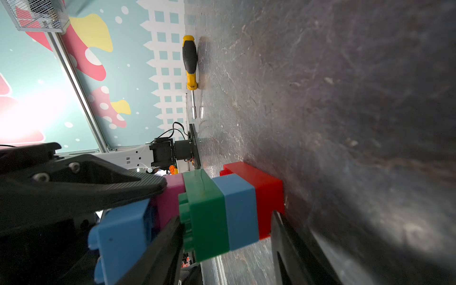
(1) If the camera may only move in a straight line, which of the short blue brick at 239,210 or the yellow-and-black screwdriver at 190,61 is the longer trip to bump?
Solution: the yellow-and-black screwdriver
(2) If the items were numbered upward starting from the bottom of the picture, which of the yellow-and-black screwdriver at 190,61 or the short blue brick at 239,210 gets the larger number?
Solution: the yellow-and-black screwdriver
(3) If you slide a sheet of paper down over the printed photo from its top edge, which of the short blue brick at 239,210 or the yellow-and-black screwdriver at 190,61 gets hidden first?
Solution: the yellow-and-black screwdriver
